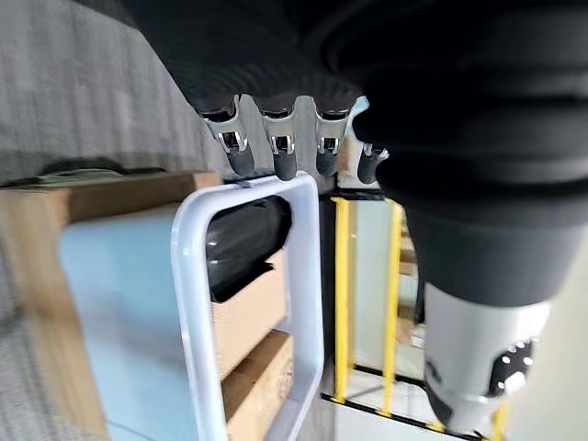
point (141, 127) to point (70, 242) straight line (cm) ... 37.2
depth of point (172, 243) (cm) ... 26.9
how much farther point (136, 77) is than point (70, 242) (cm) ... 24.4
estimated depth of point (141, 127) (cm) ... 64.5
